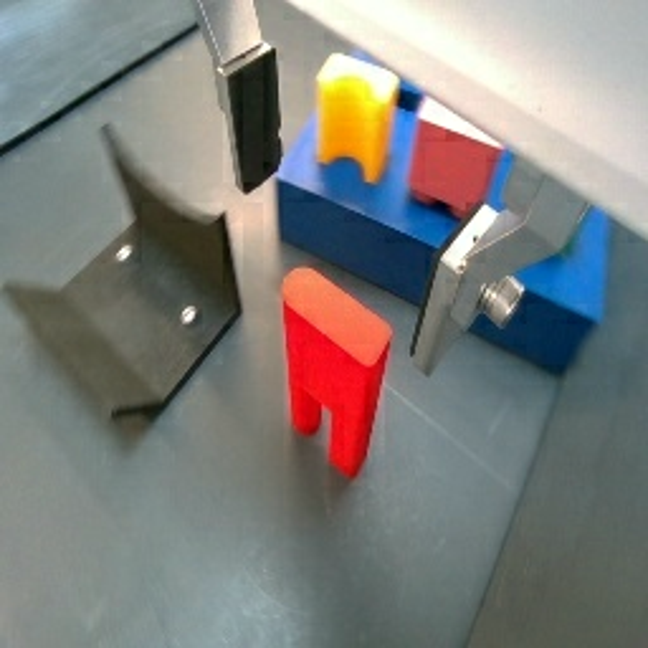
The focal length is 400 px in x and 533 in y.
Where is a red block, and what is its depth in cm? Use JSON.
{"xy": [454, 163], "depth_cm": 24.9}
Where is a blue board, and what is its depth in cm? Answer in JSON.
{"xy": [378, 234], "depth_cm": 28.0}
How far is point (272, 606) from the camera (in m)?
0.21
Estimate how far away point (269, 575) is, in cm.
22.0
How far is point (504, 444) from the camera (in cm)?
25.4
